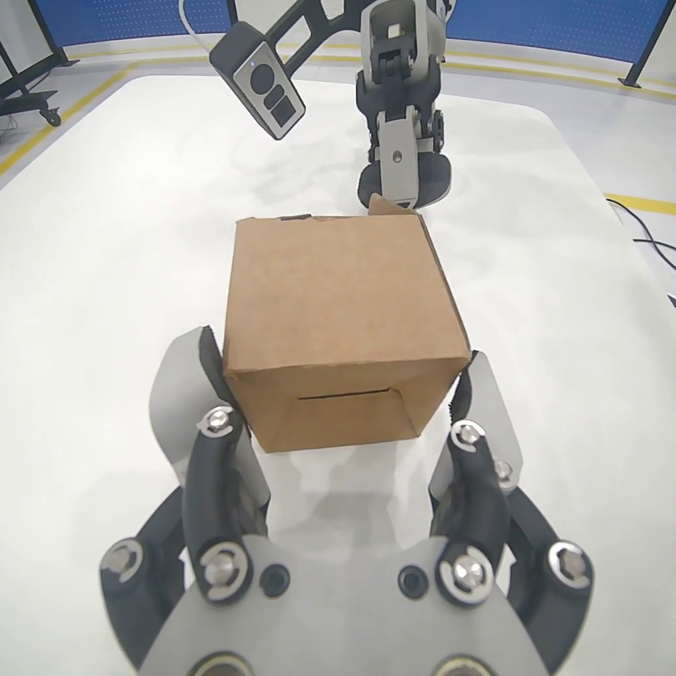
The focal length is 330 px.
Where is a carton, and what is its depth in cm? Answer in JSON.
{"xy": [340, 281], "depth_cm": 11.8}
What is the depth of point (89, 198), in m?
0.277
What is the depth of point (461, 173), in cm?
32.9
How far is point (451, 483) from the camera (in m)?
0.082
